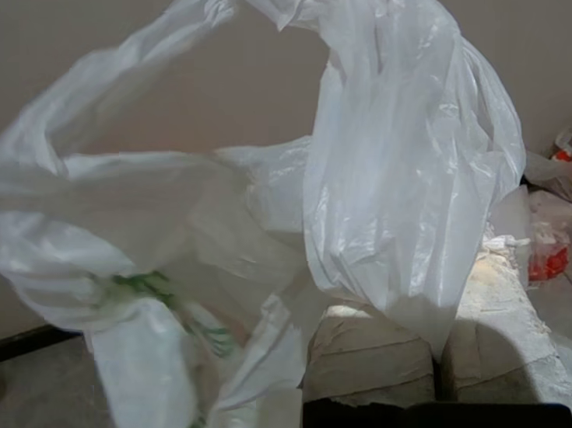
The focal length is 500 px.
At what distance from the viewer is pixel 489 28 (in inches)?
30.05

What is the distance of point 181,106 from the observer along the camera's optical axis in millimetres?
749

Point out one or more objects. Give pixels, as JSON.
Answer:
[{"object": "trash bag", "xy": [368, 147]}]

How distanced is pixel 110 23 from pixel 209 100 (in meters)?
0.160

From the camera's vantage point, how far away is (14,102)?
697 millimetres

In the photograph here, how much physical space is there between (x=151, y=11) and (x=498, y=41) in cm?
53.4

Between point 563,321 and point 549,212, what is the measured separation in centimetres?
19.8

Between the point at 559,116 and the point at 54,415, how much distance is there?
107.2 centimetres

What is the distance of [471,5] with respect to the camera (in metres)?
0.728

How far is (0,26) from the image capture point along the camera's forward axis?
2.072 ft

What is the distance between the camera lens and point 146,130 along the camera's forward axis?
2.506 feet

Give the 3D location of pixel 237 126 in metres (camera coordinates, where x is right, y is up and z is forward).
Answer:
(-0.071, 0.135, 0.791)

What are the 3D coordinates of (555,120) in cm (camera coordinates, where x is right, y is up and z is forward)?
(54.4, 18.9, 94.3)

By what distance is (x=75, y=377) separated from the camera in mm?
971

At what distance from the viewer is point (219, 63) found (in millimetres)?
714
